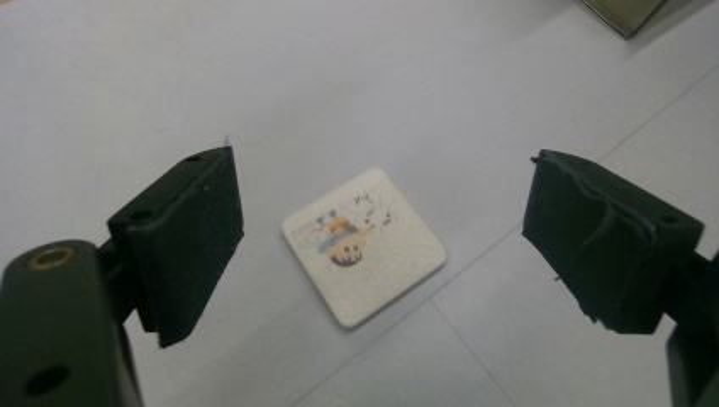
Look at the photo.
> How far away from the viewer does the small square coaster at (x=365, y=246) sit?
The depth is 0.163 m.
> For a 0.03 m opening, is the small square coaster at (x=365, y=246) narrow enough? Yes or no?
no
